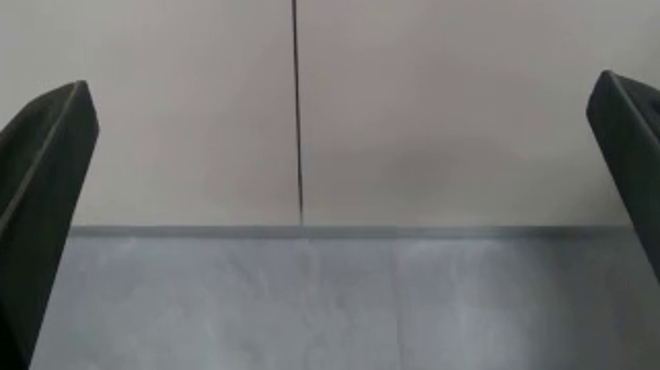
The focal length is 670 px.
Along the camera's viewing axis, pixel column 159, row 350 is 809 millimeters out.
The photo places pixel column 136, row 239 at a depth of 894 millimeters.
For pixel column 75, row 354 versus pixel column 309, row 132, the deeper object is pixel column 75, row 354.
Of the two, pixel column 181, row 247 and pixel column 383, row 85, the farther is pixel column 181, row 247.
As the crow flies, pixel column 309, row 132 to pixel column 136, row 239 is 363 millimeters.
